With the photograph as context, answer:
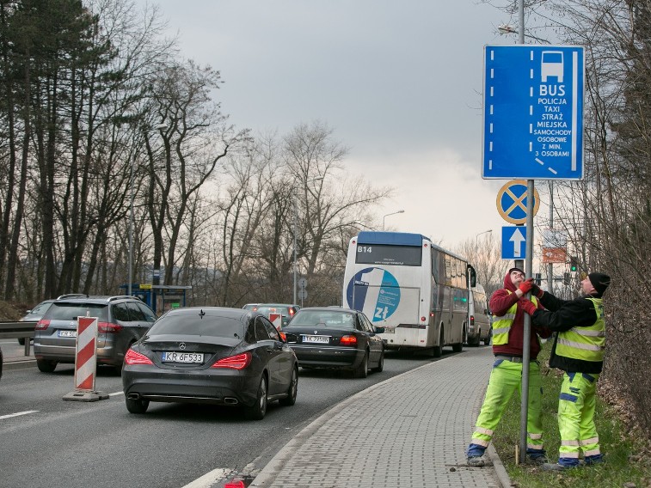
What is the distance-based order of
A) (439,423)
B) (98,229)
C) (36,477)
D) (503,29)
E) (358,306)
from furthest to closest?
(98,229) → (358,306) → (503,29) → (439,423) → (36,477)

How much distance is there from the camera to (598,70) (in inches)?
540

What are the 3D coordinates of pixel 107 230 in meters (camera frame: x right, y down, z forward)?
(-13.71, -0.84, 59.42)

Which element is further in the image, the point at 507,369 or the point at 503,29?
the point at 503,29

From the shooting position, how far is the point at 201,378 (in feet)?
40.9

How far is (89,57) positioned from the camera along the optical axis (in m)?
42.8

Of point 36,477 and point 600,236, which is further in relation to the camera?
point 600,236

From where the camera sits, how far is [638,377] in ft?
29.0

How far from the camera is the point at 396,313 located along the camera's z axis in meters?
28.5

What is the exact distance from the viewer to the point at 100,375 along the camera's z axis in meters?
20.1

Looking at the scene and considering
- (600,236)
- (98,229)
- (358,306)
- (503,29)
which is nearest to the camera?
(600,236)

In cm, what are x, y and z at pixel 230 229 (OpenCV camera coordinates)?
(-741, -110, 7311)

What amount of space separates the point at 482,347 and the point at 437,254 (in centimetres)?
1602

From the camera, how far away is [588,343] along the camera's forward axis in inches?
317

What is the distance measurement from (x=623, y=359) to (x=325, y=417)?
14.1ft

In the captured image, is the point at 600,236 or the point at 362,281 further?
the point at 362,281

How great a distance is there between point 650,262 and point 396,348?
840 inches

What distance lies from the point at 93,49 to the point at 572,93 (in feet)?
124

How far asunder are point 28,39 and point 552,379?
27898mm

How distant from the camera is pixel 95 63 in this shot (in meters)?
44.0

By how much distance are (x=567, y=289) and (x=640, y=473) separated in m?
10.3

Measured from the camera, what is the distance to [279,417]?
1362cm

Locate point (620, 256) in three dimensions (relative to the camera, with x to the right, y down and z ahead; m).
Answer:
(2.81, 0.12, 8.92)
